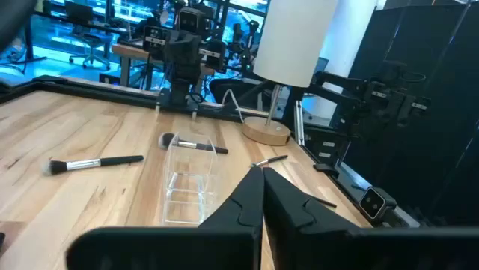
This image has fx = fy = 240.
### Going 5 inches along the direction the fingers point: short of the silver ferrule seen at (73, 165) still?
yes

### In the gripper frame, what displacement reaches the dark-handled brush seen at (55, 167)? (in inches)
left by 11.4 inches, then down by 4.4 inches, then forward by 9.0 inches

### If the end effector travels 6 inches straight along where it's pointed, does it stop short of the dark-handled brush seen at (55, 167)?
yes

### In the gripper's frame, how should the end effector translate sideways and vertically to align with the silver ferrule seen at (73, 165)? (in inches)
left by 10.9 inches, then down by 4.6 inches

